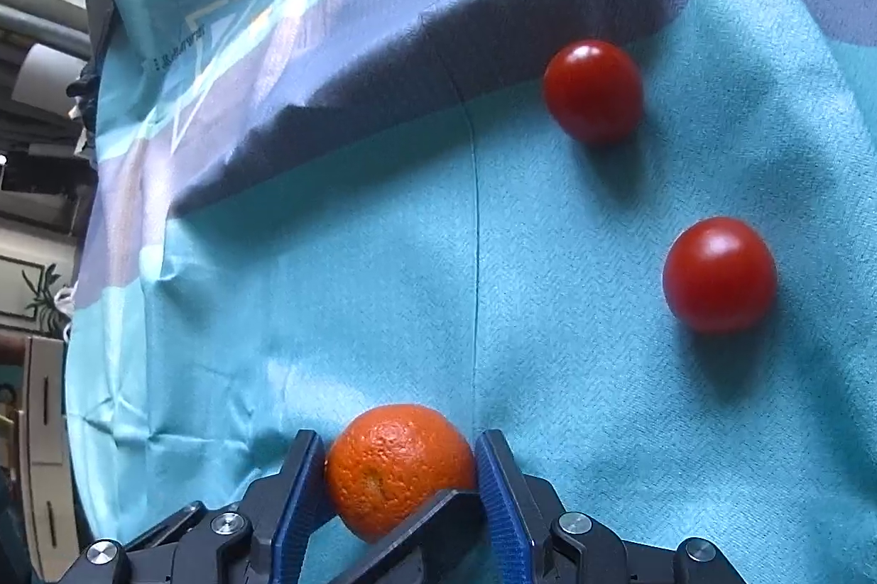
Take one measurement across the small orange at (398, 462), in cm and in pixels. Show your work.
Real size ≈ 3.9 cm
Edges: (328, 498), (459, 432)
Apparent size = sqrt((459 - 328)^2 + (498 - 432)^2) = 147 px
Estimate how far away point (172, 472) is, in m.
0.19
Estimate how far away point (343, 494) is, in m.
0.11
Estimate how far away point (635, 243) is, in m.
0.11
